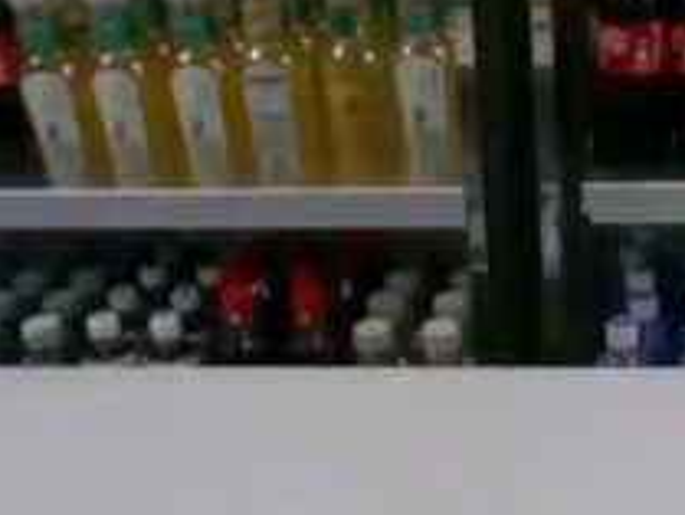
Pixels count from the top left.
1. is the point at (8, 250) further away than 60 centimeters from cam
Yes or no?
Yes.
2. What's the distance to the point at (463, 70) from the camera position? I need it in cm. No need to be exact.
The point at (463, 70) sits about 89 centimeters away.
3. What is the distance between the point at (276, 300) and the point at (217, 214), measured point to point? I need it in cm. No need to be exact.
I'd say 13 centimeters.
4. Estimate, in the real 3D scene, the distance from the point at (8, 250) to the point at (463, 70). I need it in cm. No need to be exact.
approx 72 centimeters
